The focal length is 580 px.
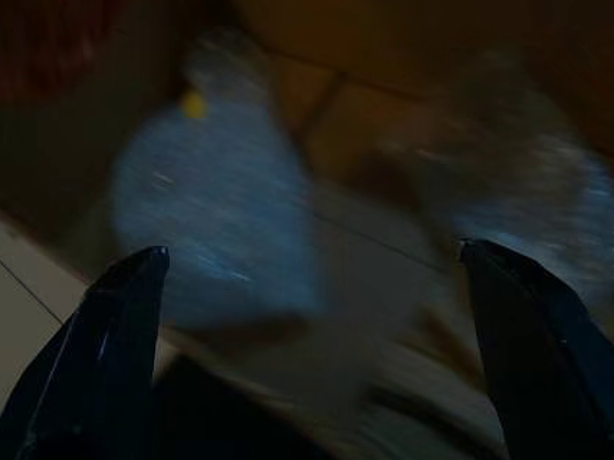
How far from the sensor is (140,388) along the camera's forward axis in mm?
90

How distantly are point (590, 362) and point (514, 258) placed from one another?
28 mm

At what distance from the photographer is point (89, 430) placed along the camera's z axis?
6.8cm

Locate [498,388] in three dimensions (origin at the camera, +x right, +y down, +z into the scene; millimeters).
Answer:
(31, 26, 100)

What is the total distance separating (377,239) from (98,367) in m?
0.319

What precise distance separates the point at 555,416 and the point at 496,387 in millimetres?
21

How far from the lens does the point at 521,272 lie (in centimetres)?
9.6

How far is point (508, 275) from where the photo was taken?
3.80 inches

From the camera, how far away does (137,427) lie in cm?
8.7

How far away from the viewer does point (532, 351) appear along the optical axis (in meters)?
0.086

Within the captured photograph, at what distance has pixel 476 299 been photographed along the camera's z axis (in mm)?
111

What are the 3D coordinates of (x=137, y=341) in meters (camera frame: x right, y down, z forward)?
(-0.026, 0.017, 0.091)

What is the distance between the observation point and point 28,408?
6.9 cm

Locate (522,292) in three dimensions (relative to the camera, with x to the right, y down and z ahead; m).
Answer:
(0.032, 0.009, 0.090)

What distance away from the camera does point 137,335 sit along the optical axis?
0.297 ft
